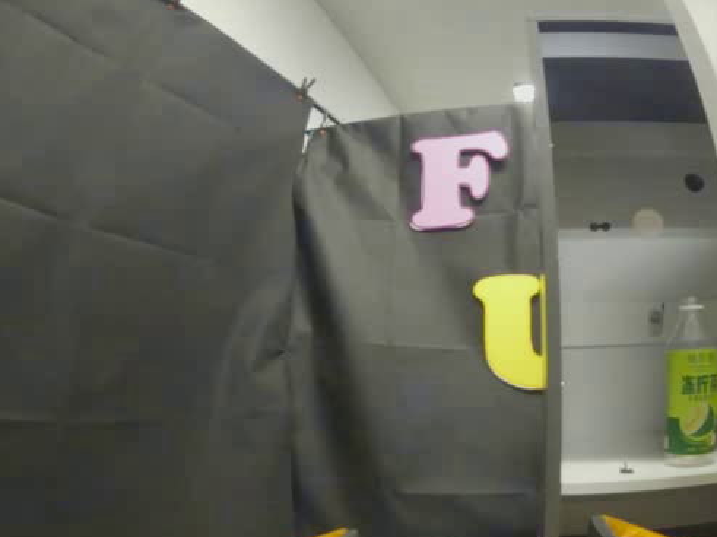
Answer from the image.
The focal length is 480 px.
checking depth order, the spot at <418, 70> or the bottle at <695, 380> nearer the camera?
The bottle at <695, 380> sits closer.
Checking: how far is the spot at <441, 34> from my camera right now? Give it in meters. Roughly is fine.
The depth is 2.48 m.
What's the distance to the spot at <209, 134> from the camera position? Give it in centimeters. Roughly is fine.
Somewhere near 106 cm.
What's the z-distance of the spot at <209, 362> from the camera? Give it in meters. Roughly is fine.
Estimated at 0.96 m.
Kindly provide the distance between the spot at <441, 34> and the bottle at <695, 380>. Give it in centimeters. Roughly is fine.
Around 273 cm.
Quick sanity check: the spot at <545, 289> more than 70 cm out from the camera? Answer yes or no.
No
